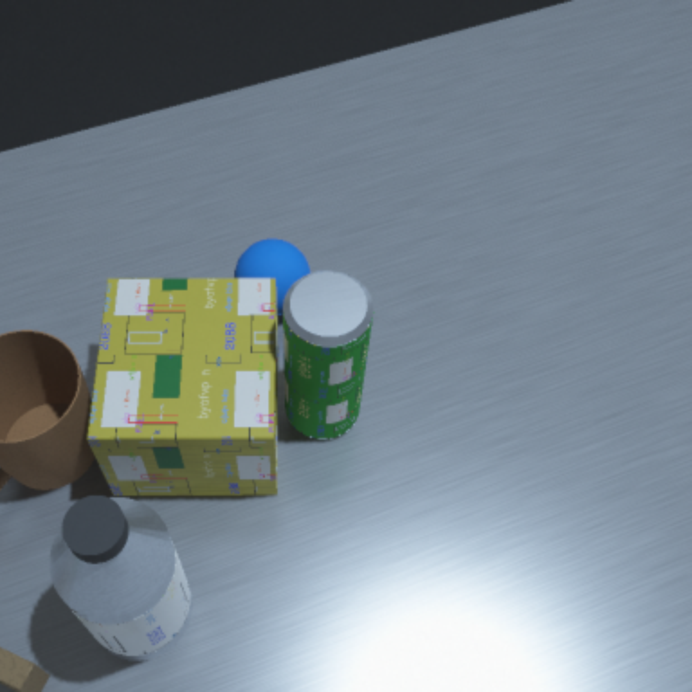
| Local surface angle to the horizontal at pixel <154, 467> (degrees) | 90 |
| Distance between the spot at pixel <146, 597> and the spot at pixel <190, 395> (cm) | 13 |
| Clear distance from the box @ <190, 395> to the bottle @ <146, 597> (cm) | 4 |
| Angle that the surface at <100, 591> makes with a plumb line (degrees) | 32 |
